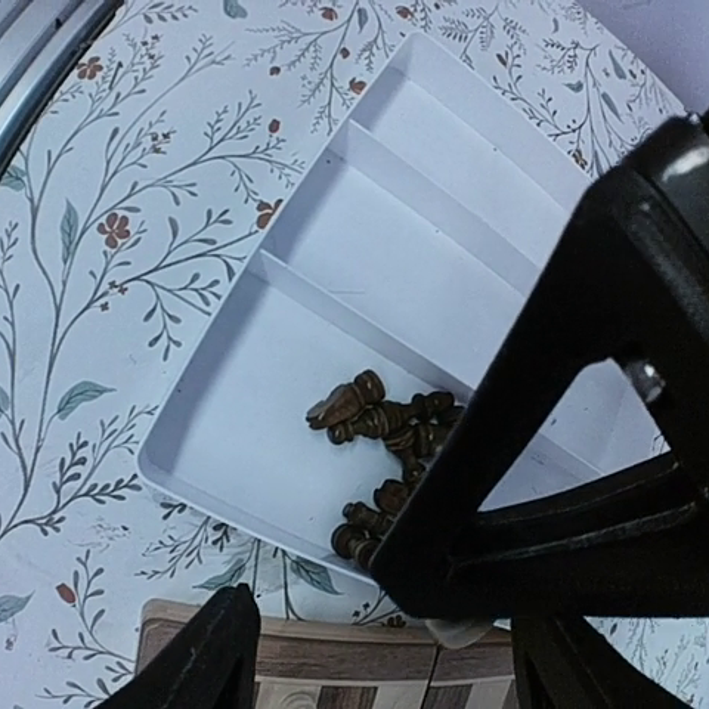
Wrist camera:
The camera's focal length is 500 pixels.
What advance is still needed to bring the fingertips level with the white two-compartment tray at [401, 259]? ~0.195 metres
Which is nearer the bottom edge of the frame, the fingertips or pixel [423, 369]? the fingertips
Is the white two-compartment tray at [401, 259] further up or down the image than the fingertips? up
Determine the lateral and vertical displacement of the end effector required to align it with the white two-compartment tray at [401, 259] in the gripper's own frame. 0.013 metres to the right, 0.019 metres up
